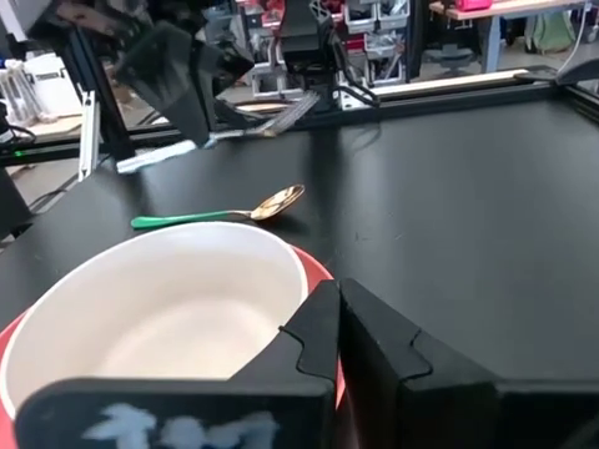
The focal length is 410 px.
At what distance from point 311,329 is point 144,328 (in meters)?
0.259

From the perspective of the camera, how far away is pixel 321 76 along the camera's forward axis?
0.646 metres

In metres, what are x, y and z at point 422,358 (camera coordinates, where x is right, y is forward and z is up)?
(0.019, 0.063, -0.021)

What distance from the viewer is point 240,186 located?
0.511 metres

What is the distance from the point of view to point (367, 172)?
0.498 m

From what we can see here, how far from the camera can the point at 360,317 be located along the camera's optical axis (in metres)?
0.081

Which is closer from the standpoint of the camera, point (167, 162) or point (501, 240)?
point (501, 240)

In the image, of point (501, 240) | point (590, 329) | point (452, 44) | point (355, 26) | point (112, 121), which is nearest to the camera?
point (590, 329)

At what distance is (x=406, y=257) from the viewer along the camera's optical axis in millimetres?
351

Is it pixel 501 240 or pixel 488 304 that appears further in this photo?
pixel 501 240

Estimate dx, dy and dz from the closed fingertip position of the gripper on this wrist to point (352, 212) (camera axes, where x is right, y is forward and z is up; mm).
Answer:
(46, 315, 31)

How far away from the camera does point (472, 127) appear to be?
0.568 meters

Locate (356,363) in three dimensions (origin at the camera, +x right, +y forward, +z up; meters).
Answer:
(0.012, 0.083, -0.028)

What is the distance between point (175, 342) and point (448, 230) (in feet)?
0.839

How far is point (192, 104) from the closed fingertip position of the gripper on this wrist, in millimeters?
224

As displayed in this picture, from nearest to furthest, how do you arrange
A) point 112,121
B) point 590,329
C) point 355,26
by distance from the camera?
point 590,329 < point 112,121 < point 355,26

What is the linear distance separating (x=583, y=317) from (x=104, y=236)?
0.451 m

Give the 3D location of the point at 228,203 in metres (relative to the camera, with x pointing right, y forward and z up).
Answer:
(-0.083, 0.477, 0.024)

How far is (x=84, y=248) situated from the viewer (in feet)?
1.425

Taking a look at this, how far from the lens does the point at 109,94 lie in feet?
2.136

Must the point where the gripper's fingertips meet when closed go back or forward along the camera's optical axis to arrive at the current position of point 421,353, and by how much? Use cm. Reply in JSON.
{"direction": "back", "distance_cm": 4.4}

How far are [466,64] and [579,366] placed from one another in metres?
3.126

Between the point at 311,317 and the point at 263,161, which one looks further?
the point at 263,161

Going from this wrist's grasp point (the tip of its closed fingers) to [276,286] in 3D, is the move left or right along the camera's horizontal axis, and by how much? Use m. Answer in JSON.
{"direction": "left", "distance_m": 0.025}

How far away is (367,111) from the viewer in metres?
0.645

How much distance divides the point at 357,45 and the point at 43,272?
201.0 cm

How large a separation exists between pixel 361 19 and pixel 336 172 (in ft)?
5.864
